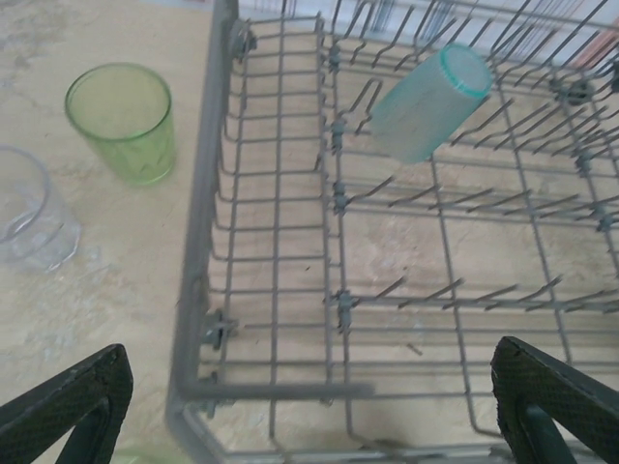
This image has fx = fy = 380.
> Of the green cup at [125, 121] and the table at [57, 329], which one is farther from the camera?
The green cup
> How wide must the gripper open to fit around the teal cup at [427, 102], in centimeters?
7.0 centimeters
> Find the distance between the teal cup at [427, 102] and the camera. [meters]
0.340 meters
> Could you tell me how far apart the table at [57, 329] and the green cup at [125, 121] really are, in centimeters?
21.0 centimeters
